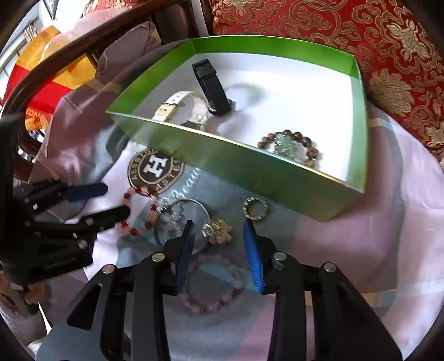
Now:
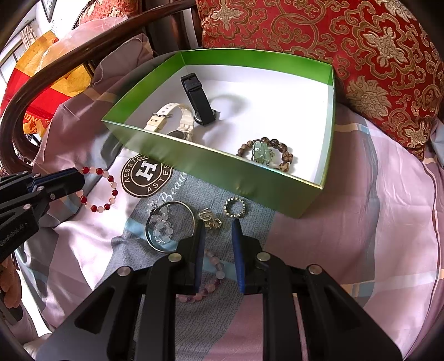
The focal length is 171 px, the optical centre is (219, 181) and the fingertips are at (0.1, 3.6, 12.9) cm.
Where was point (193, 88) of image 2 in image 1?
[207, 75]
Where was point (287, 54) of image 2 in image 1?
[307, 41]
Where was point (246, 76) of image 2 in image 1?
[264, 65]
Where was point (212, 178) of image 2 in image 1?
[230, 174]
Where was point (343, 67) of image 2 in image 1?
[366, 58]
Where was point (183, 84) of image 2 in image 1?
[195, 70]
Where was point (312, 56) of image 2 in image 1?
[333, 45]
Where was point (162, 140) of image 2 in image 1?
[173, 131]
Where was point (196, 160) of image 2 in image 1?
[212, 154]
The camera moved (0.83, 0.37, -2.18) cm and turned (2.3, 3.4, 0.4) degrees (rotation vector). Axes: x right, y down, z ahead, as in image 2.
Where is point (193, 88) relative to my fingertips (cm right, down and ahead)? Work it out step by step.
In image 1: (207, 75)
Lens distortion: too large to triangulate
Estimated depth ≈ 20.6 cm
Right of the camera ≈ -3.5 cm
Down from the camera ≈ -12.6 cm
From the fingertips = (right, down, depth) - fingertips = (-3.5, -12.6, 20.6) - (0.1, 3.6, 12.9) = (-3.6, -16.2, 7.7) cm
Would the fingertips close on that exact spot? no
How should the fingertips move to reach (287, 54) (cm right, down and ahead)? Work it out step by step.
In image 1: (307, 41)
Lens distortion: too large to triangulate
Estimated depth ≈ 18.4 cm
Right of the camera ≈ 9.9 cm
Down from the camera ≈ -18.6 cm
From the fingertips = (right, down, depth) - fingertips = (9.9, -18.6, 18.4) - (0.1, 3.6, 12.9) = (9.8, -22.2, 5.5) cm
Would the fingertips close on that exact spot? no
